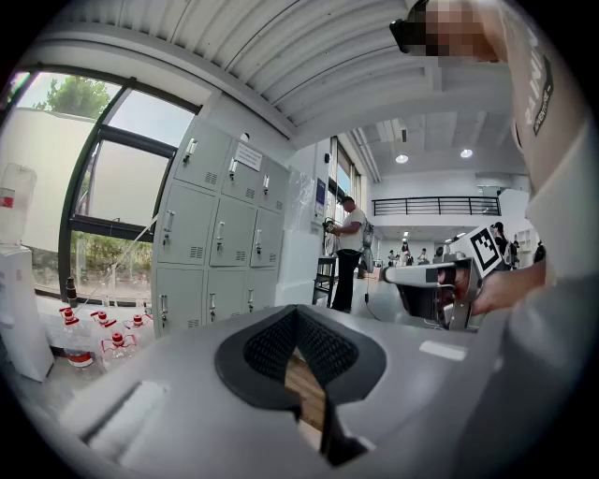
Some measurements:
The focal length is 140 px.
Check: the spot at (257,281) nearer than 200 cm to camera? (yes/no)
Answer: Yes
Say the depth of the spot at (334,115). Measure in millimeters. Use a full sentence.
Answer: The range from the camera to the spot at (334,115) is 1459 mm.
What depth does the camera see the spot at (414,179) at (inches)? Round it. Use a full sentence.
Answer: The spot at (414,179) is at a depth of 230 in.
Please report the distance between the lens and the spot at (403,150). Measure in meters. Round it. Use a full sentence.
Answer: Relative to the camera, the spot at (403,150) sits at a depth of 4.77 m.
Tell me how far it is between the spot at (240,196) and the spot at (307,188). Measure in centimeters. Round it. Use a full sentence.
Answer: The distance from the spot at (240,196) to the spot at (307,188) is 89 cm.
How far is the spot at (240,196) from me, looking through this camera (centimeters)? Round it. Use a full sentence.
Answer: In this image, the depth of the spot at (240,196) is roughly 91 cm.
